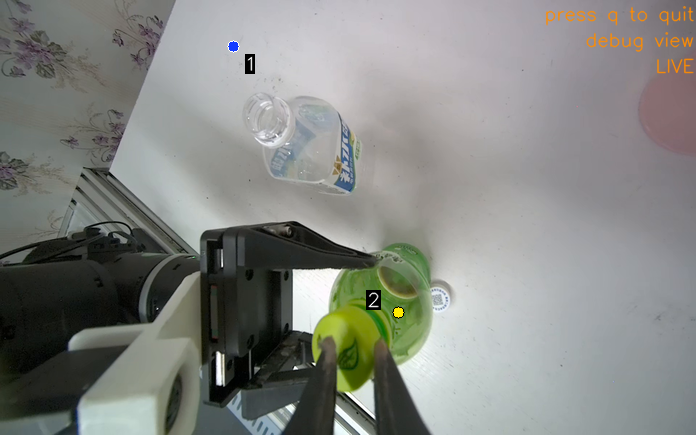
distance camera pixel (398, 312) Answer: ~14.0 centimeters
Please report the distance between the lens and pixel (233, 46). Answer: ~41.5 centimeters
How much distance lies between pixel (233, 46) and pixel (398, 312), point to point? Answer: ~47.9 centimeters
